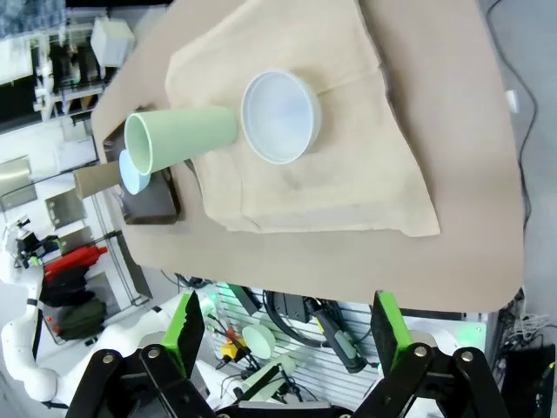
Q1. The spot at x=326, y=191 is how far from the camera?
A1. Roughly 398 millimetres

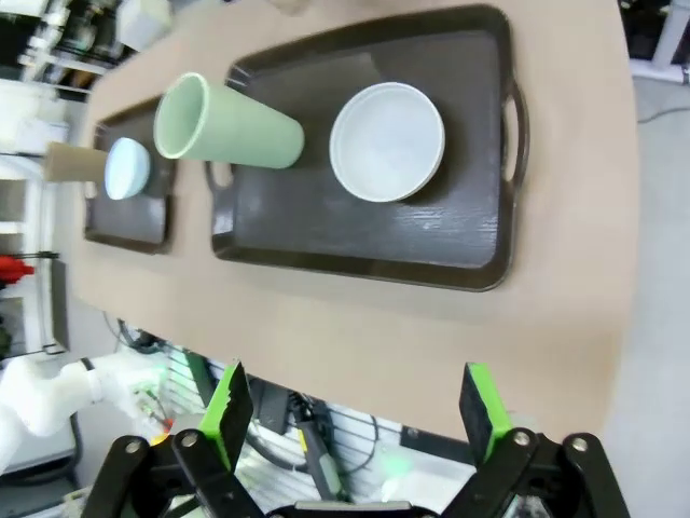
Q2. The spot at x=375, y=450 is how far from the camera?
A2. Roughly 596 millimetres

